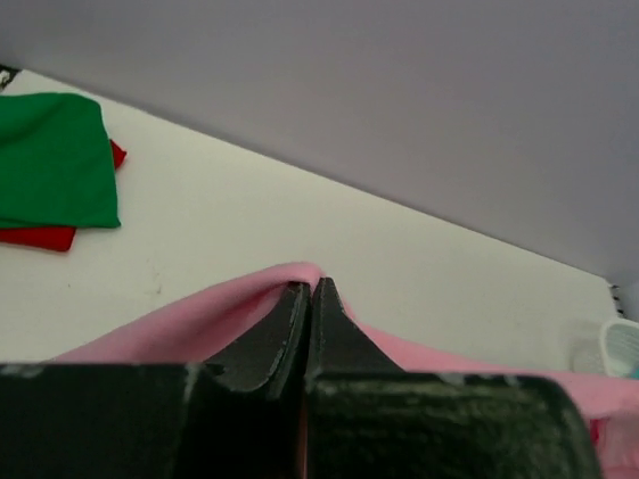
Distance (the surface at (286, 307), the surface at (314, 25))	52.6 cm.
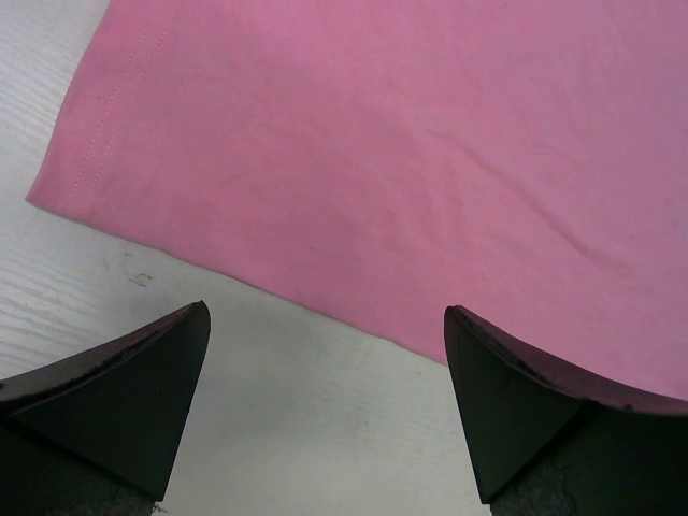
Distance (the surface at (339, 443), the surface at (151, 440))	15.0 cm.
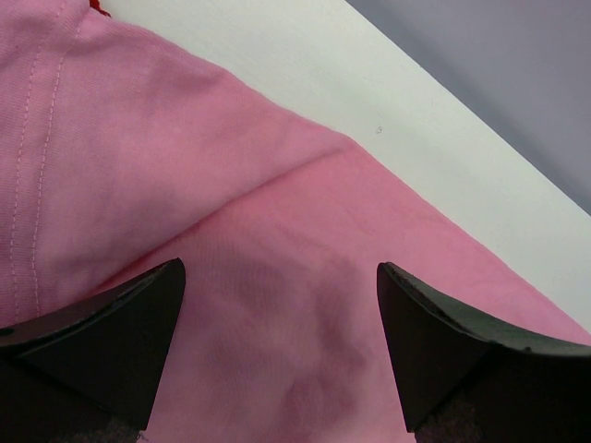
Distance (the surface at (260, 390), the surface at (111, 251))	8.7 cm.
